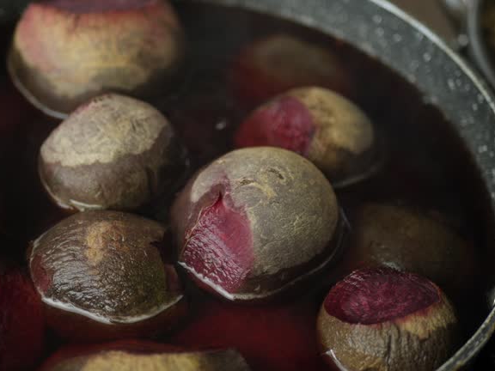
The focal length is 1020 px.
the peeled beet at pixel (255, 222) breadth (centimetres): 7
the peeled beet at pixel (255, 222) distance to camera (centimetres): 41
